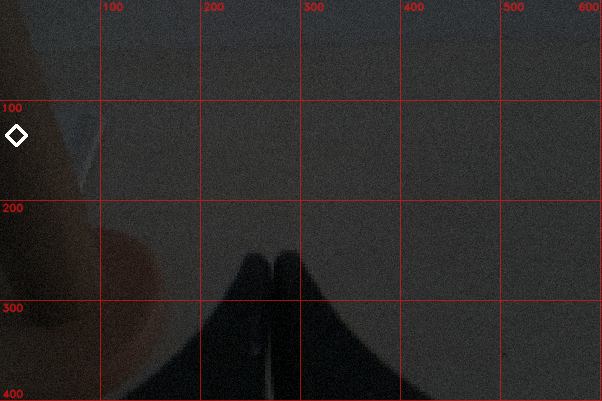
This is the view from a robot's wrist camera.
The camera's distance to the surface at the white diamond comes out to 0.23 meters.
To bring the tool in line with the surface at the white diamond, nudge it left.
